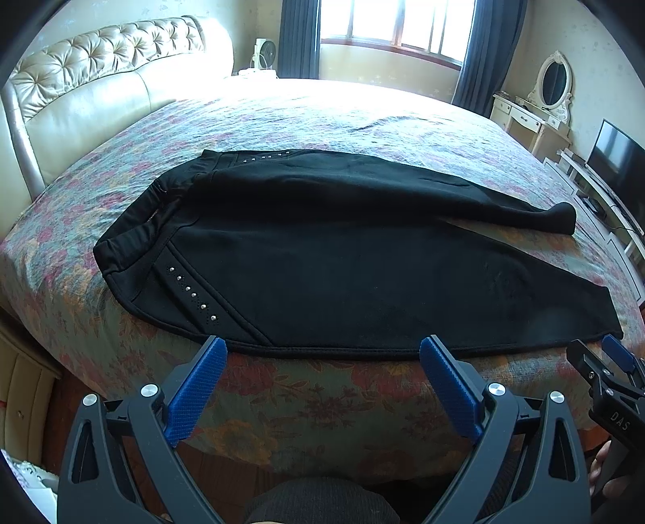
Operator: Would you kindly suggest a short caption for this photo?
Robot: Black garment spread out on a bed, seen between blue-padded grippers.
Operator: I want to know how far the spot at pixel (124,362) is from the camera. [inches]
Robot: Approx. 6.1 inches.
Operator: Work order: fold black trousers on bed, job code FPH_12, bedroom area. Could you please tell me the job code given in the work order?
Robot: The job code is FPH_12.
Operator: Depth reading at the spot at pixel (477,349) (inches)?
Robot: Approx. 7.2 inches.
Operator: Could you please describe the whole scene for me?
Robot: A pair of black trousers with metallic studs is laid out on a bed with a floral cover and a tufted, pale headboard. Behind it are a bright window with dark blue curtains, a white vanity with an oval mirror, and a television on a stand. Dark gripper jaws with blue pads reach in from the bottom of the picture.
Operator: Camera distance of the bed seen at (322,403) (inches)?
Robot: Approx. 6.3 inches.
Operator: For this image, determine the depth of the spot at pixel (231,276). [inches]
Robot: Approx. 8.5 inches.
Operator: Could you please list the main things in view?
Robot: In view are a bed with a floral cover, black trousers, a window with curtains, a vanity with a mirror, a television and grippers with blue pads.
